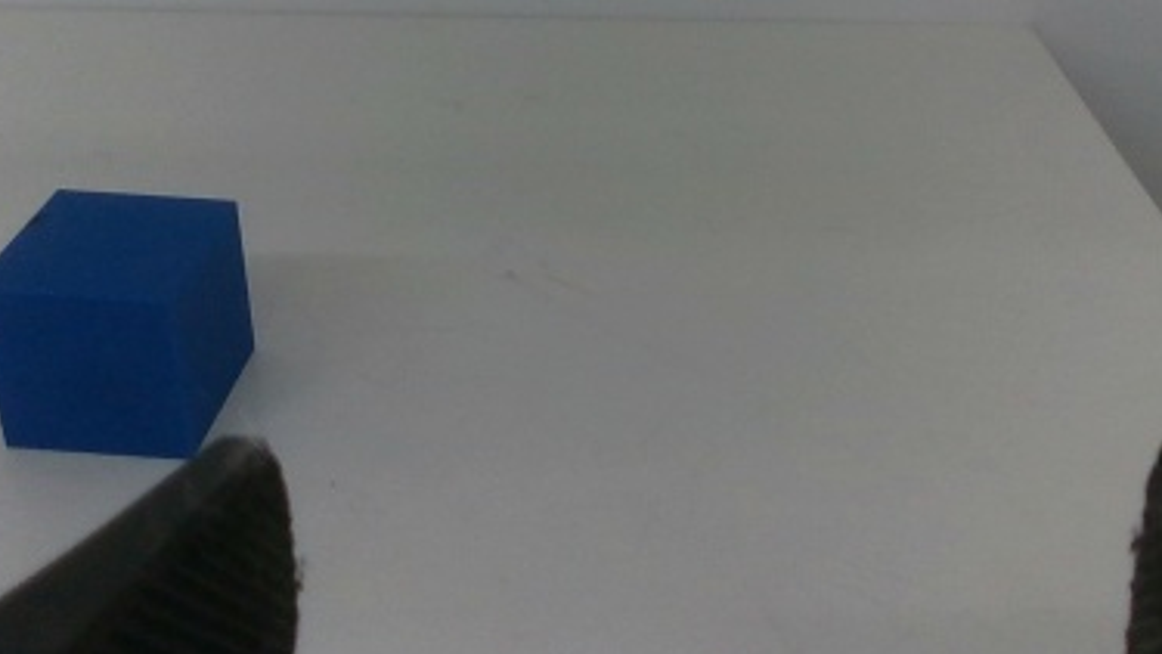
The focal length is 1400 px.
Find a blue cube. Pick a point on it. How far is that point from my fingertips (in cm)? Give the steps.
Where the fingertips would meet: pixel (713, 543), depth: about 11.9 cm
Blue cube: pixel (110, 320), depth: about 35.1 cm
Ahead = object depth - fingertip depth = 35.1 - 11.9 = 23.2 cm
Right of the fingertips: about -13.7 cm
Down from the fingertips: about 0.7 cm
Distance = sqrt(ahead^2 + right^2 + down^2) = sqrt(23.2^2 + (-13.7)^2 + 0.7^2) = 27.0 cm
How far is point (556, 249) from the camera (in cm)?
46.8
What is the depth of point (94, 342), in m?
0.354
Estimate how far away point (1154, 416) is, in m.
0.395
